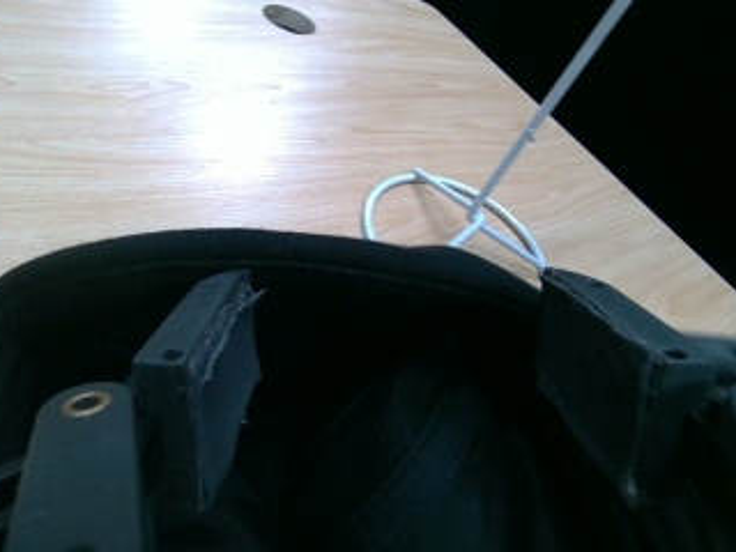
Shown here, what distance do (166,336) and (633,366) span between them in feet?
0.223

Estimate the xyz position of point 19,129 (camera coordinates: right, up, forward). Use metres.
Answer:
(-0.178, 0.075, 0.244)

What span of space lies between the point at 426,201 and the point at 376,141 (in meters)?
0.064

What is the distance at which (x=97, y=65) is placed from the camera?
0.983ft

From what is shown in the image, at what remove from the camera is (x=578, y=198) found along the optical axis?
438mm

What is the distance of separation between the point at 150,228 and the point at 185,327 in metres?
0.185

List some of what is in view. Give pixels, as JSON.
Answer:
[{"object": "ring", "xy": [454, 212]}]

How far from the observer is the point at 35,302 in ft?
0.320

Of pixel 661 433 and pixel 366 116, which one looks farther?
pixel 366 116

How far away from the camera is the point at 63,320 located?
104 mm

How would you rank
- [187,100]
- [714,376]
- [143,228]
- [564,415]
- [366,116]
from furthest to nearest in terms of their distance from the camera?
[366,116] → [187,100] → [143,228] → [564,415] → [714,376]

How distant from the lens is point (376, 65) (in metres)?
0.450

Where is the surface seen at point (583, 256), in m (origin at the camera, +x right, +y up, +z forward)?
(0.160, 0.015, 0.381)

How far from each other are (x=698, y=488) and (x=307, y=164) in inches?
11.11

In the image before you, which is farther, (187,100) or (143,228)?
(187,100)

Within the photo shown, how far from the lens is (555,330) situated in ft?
0.307

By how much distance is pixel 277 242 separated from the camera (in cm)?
9.6

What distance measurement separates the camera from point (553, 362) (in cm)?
9.5
